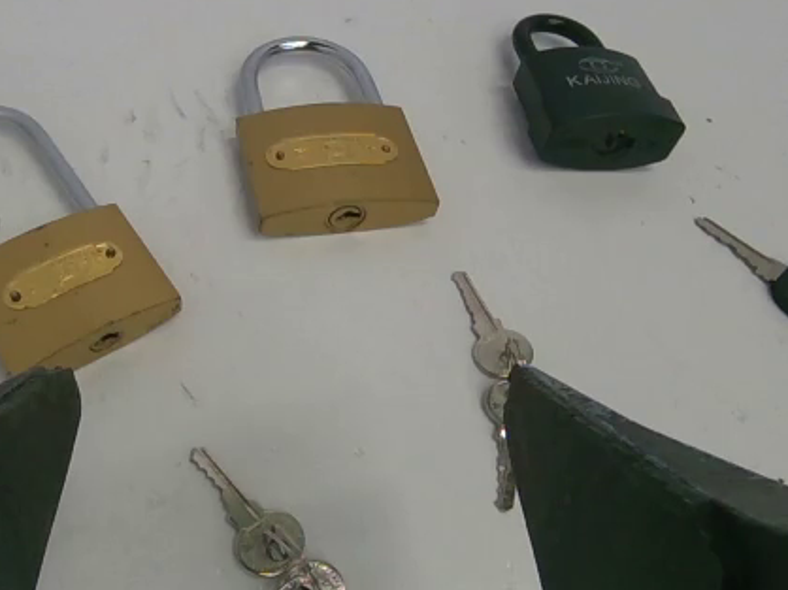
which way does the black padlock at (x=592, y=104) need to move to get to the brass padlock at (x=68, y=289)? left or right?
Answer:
Left
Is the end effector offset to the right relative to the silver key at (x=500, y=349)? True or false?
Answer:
False
